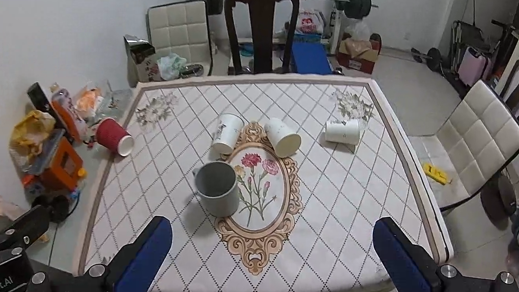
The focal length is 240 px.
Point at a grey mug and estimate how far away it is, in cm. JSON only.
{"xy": [215, 179], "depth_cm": 48.0}
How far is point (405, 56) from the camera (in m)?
2.59
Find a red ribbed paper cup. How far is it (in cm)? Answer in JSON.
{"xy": [110, 134], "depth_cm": 56.0}
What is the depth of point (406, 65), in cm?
245.9
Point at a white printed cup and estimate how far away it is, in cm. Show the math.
Location: (285, 142)
Opposite edges: (264, 126), (296, 151)
Apparent size = √((296 − 264)² + (151 − 126)²) = 41 px
Physical size ≈ 10.2 cm
Depth = focal length × physical size / apparent size = 240 × 10.2 / 41 = 59.7 cm
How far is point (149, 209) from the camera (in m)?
0.50
